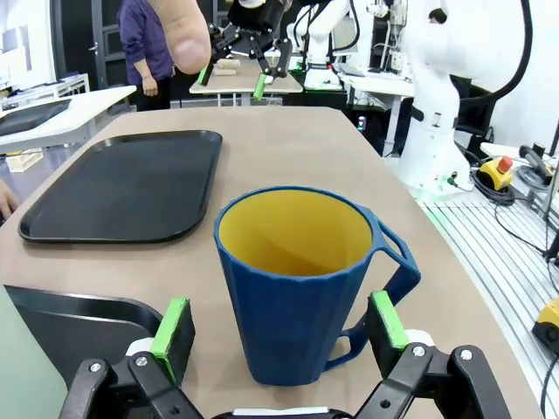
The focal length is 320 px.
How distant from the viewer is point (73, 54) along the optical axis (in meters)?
3.827

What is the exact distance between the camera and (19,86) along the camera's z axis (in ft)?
10.827

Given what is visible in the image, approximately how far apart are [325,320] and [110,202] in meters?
0.351

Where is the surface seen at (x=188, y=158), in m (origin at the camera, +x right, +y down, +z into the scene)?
(-0.148, -0.093, 0.500)

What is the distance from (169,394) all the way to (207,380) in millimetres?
143

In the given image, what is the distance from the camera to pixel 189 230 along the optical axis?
32.9cm

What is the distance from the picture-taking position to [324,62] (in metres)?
1.698

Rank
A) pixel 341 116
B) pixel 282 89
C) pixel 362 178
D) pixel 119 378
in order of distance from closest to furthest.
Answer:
pixel 119 378 → pixel 362 178 → pixel 341 116 → pixel 282 89

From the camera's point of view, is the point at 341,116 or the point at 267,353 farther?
the point at 341,116

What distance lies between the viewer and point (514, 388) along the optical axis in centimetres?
17.3

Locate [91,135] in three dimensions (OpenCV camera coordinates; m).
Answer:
(-0.656, -0.279, 0.953)

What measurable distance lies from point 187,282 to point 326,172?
28.1cm

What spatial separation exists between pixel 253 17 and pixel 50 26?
17.974 feet

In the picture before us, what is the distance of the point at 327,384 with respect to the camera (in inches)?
7.74

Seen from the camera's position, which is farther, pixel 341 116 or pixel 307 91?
pixel 307 91

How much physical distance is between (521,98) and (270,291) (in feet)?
10.950

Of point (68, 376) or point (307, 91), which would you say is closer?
point (68, 376)

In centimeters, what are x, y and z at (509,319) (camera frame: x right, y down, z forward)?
(37.1, 16.8, 39.1)

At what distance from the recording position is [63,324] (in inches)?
8.55

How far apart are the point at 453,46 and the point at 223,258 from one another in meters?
0.630

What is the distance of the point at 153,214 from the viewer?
14.23 inches

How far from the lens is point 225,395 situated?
188mm

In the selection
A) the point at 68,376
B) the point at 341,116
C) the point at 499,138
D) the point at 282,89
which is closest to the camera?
the point at 68,376
